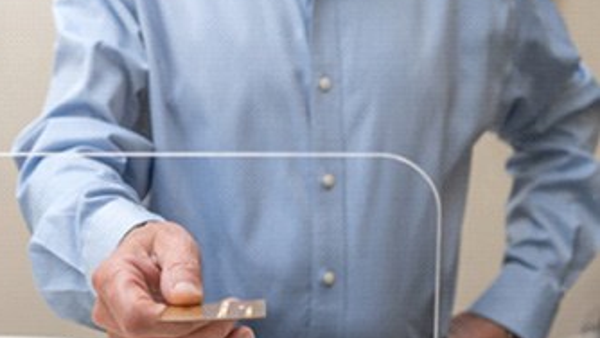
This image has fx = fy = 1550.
Quick check: width of the shirt cuff at (x=521, y=304)? Answer: Approx. 7 centimetres
What's the spatial distance between the shirt placket at (x=326, y=175) and the shirt cuff at (x=521, y=304)? Answer: Approx. 25 centimetres
Along the viewing direction, how far away is the shirt placket? Answer: Approx. 121 centimetres
